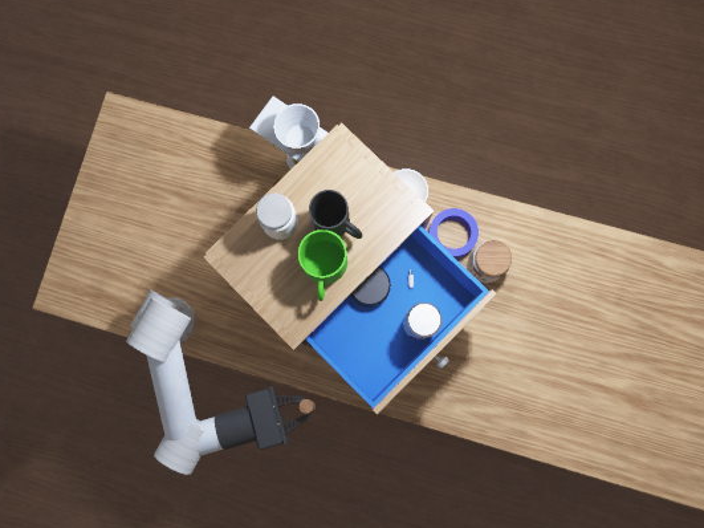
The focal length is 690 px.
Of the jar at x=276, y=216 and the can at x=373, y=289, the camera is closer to the jar.
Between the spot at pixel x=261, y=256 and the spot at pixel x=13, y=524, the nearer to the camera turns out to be the spot at pixel x=261, y=256.
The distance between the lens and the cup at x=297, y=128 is 145 centimetres.
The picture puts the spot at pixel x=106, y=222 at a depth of 164 centimetres.
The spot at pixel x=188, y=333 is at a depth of 156 centimetres.
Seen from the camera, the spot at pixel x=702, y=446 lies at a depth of 154 centimetres.
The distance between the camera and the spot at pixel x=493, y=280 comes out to 156 centimetres.
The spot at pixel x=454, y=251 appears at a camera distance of 156 centimetres.
